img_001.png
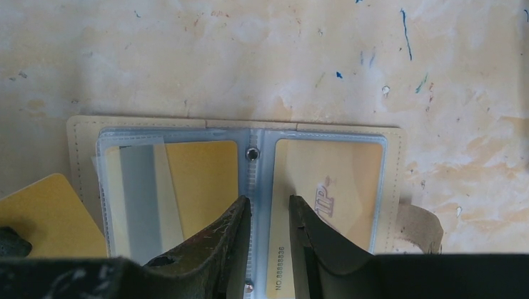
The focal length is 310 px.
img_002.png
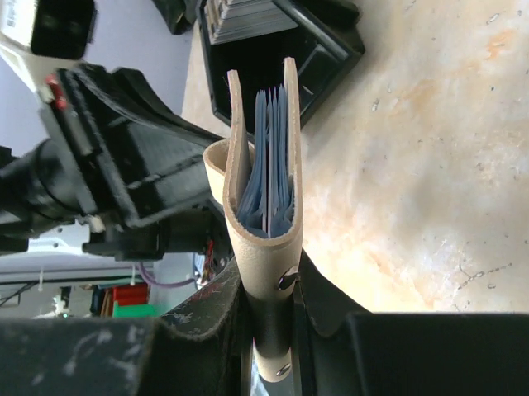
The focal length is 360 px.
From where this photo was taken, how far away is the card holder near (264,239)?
roughly 8.0 centimetres
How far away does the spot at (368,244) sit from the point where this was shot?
roughly 24.9 centimetres
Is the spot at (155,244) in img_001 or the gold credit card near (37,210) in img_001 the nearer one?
the gold credit card near (37,210) in img_001
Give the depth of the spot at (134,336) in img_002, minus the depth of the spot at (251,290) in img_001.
-13.2 centimetres
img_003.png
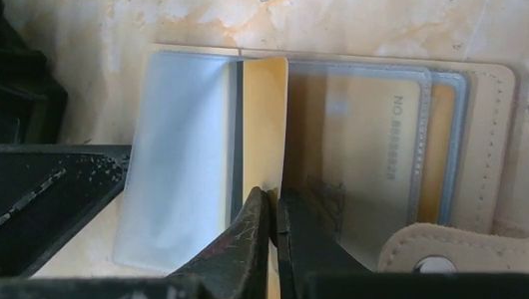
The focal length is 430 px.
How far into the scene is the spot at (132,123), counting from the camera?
roughly 22.7 centimetres
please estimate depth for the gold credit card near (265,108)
roughly 15.5 centimetres
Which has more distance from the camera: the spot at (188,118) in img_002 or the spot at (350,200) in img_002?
the spot at (188,118) in img_002
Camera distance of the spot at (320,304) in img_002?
roughly 8.2 centimetres
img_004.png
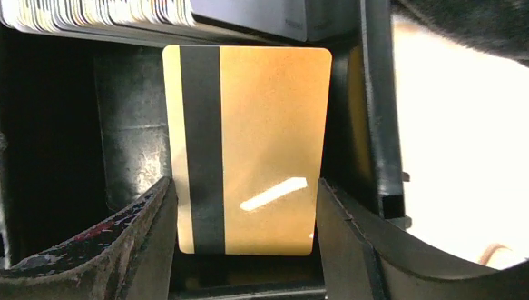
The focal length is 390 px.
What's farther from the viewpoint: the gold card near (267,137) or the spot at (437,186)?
the spot at (437,186)
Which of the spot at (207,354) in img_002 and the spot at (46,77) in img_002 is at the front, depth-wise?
the spot at (207,354) in img_002
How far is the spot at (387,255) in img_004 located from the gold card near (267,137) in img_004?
roughly 6.7 centimetres
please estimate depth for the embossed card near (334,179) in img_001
roughly 15.7 centimetres
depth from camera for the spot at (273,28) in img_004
roughly 14.9 centimetres
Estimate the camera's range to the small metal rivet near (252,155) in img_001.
roughly 15.0 centimetres
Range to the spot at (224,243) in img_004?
roughly 15.4 centimetres
